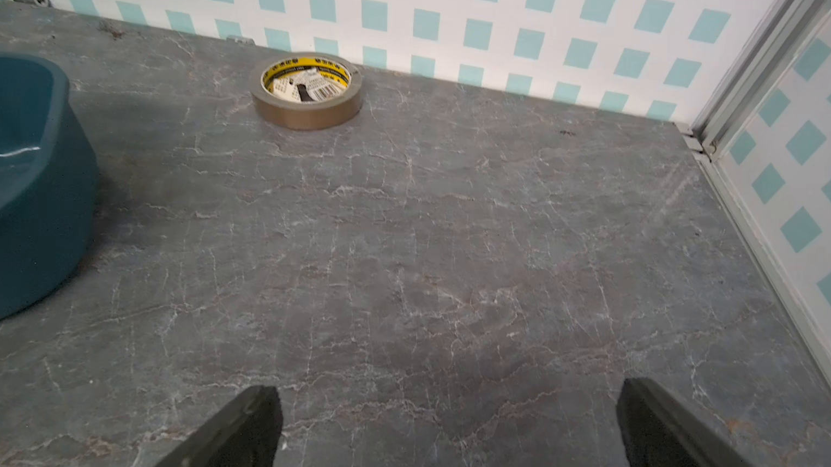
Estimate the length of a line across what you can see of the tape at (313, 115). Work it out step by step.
Actual span ~ 9.4 cm
Opposite edges: (251, 91), (360, 91)
Span in pixels = 360 - 251 = 109 px
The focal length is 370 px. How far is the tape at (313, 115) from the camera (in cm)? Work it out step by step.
Distance = focal length * actual span / span in pixels = 370 * 9.4 / 109 = 31.9 cm
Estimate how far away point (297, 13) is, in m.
0.423
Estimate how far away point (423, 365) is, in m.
0.203
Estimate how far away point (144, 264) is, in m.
0.218
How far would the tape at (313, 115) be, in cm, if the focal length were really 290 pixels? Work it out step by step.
Distance = focal length * actual span / span in pixels = 290 * 9.4 / 109 = 25.0 cm
